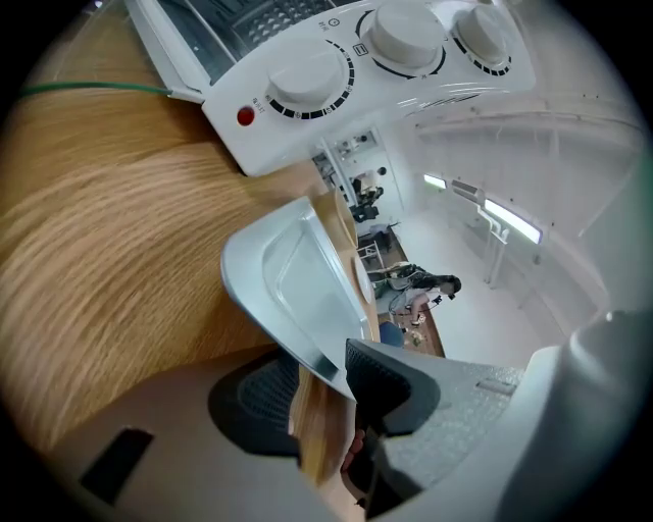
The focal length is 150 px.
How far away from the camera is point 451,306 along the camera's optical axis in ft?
7.491

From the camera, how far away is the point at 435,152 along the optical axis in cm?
321.1

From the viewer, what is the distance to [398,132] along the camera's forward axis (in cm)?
343.1

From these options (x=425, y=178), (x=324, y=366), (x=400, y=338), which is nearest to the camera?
(x=324, y=366)

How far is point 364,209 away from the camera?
4593 mm

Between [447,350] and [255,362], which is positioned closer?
[255,362]

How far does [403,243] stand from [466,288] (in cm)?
201.6

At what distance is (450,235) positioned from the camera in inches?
130.84

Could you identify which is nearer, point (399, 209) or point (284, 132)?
point (284, 132)

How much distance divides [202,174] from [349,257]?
0.373 meters

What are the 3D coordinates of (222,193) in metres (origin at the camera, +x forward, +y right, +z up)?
(0.099, -0.077, 0.052)

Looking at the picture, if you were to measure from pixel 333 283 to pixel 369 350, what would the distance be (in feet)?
0.511

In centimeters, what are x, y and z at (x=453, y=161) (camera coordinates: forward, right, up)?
(268.2, 312.2, 244.8)

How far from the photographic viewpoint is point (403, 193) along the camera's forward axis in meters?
4.379

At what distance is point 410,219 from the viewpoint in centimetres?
455.4

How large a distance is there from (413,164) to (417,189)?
78.3cm

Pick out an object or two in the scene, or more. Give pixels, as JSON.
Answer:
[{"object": "wire rack", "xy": [255, 19]}]

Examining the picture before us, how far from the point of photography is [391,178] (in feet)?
13.892
